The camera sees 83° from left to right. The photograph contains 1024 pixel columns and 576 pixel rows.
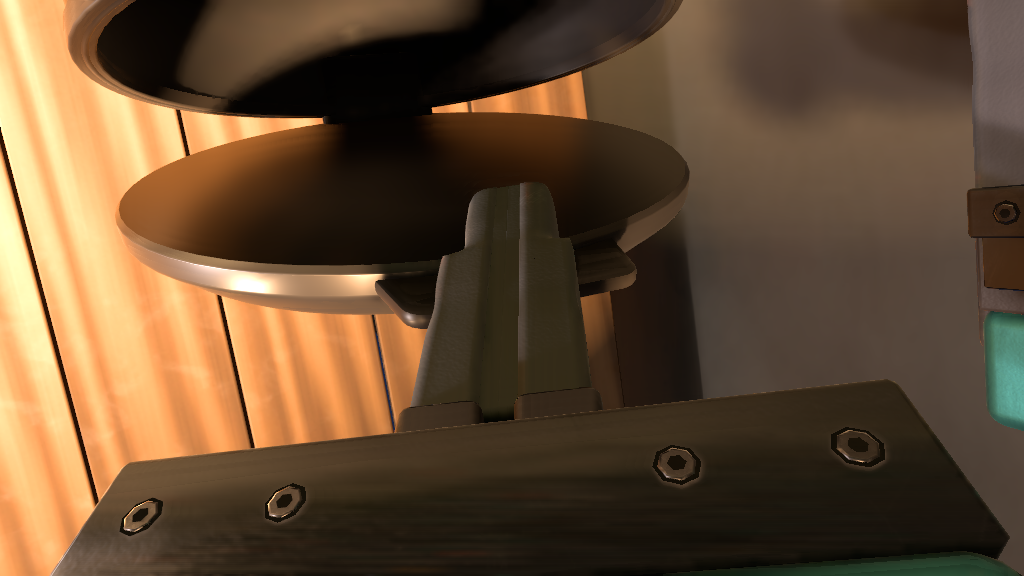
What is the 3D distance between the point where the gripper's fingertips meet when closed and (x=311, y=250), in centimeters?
6.8

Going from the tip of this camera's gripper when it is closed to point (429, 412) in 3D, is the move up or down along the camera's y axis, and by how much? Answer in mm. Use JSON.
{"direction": "down", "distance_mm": 33}

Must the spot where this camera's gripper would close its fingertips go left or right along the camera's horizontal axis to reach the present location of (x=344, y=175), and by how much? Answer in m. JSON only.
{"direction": "left", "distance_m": 0.075}

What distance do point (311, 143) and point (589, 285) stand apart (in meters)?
0.215

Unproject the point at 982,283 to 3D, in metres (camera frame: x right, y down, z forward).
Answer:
(0.115, -0.001, 0.141)

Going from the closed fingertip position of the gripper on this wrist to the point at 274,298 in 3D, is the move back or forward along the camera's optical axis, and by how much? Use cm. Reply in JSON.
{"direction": "forward", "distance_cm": 2.0}

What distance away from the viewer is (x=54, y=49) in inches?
21.22

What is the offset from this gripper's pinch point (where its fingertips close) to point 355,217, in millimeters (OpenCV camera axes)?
(-57, -10, 50)

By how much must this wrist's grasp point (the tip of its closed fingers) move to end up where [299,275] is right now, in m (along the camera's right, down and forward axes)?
(-0.063, 0.011, 0.014)

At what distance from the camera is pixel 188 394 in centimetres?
59.8

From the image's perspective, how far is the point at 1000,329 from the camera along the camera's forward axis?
0.139 meters

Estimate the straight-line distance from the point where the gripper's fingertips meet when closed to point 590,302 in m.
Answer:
0.593

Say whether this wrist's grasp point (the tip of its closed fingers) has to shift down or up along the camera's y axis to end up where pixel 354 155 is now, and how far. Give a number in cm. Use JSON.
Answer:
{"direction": "up", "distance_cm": 5.1}

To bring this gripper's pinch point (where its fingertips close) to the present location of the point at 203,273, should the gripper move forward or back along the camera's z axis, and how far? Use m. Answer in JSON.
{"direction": "forward", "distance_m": 0.023}

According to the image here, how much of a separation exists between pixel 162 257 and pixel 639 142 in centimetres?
21.5

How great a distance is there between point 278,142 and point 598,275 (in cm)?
23.0

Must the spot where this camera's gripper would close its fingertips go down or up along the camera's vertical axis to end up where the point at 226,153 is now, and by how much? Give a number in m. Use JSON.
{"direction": "up", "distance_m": 0.055}

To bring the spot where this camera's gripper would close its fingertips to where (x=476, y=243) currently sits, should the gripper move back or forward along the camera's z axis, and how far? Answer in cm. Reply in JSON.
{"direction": "back", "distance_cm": 3.0}

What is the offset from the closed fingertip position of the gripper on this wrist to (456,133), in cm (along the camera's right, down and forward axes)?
(-3.3, -7.2, 17.2)

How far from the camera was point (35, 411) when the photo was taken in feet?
1.827
